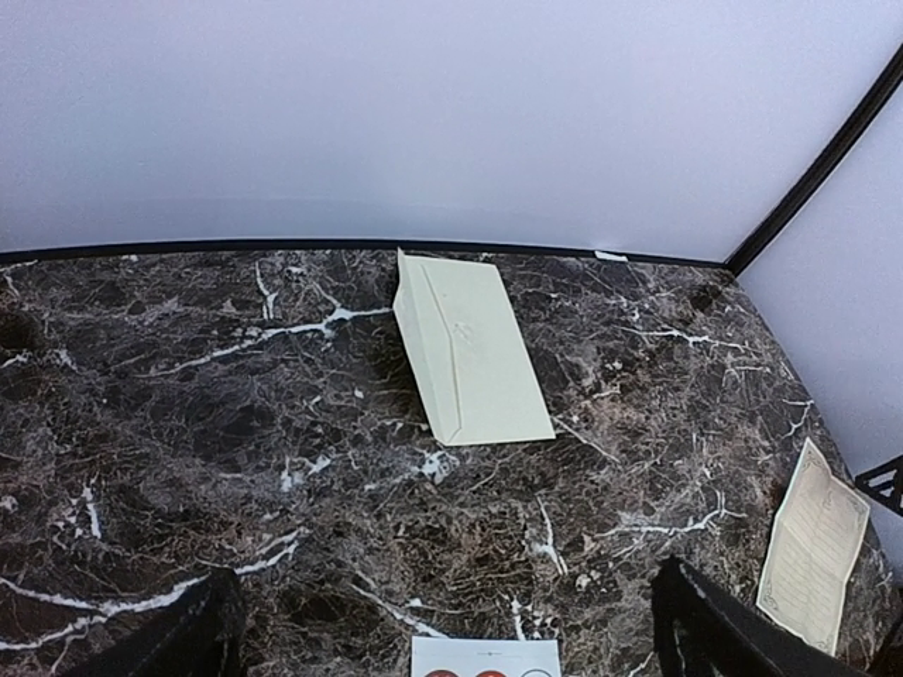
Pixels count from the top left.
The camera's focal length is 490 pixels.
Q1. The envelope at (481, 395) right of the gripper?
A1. Yes

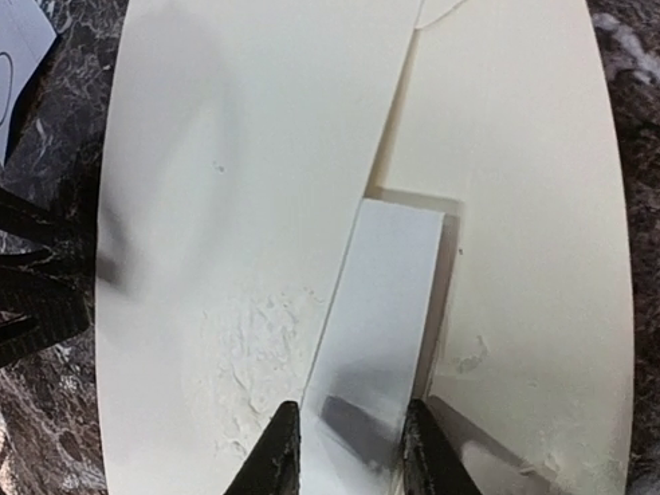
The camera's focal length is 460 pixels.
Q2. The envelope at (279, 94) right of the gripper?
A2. No

